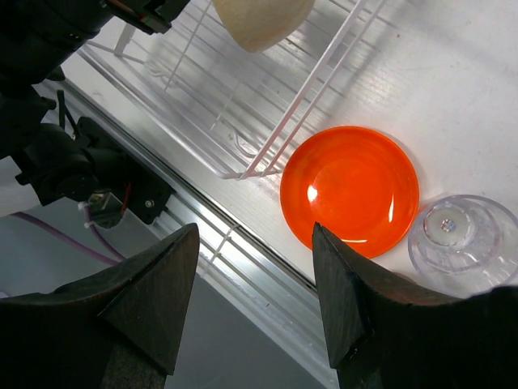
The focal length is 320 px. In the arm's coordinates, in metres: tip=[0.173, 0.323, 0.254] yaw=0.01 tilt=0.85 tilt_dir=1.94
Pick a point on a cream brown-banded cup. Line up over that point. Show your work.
Cream brown-banded cup: at (257, 24)
Where the gripper would land: (340, 191)
Gap right in the picture: about -0.037 m
Gap up in the picture: about 0.133 m
Picture right, in the arm's axes = (cos(yaw), sin(yaw)) = (cos(0.01), sin(0.01)) = (1.000, 0.010)
Picture up, in the arm's axes = (-sin(yaw), cos(yaw)) = (-0.010, 1.000)
Move = gap right * picture right + gap up * picture up = -0.037 * (1.000, 0.010) + 0.133 * (-0.010, 1.000) = (-0.038, 0.133) m
New position = tip + move = (0.173, 0.323) + (-0.038, 0.133) = (0.135, 0.456) m
Distance to move = sqrt((-0.038)^2 + 0.133^2) = 0.138 m
Lined up before moving (within 0.02 m)? 0.138 >= 0.02, so no
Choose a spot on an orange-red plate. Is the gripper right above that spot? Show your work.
Orange-red plate: at (350, 180)
Where the gripper would land: (340, 191)
Gap right in the picture: about 0.011 m
Gap up in the picture: about 0.012 m
Picture right, in the arm's axes = (cos(yaw), sin(yaw)) = (cos(0.01), sin(0.01)) = (1.000, 0.010)
Picture up, in the arm's axes = (-sin(yaw), cos(yaw)) = (-0.010, 1.000)
Move = gap right * picture right + gap up * picture up = 0.011 * (1.000, 0.010) + 0.012 * (-0.010, 1.000) = (0.011, 0.012) m
New position = tip + move = (0.173, 0.323) + (0.011, 0.012) = (0.184, 0.335) m
Distance to move = sqrt(0.011^2 + 0.012^2) = 0.016 m
Lined up (within 0.02 m)? 0.016 < 0.02, so yes
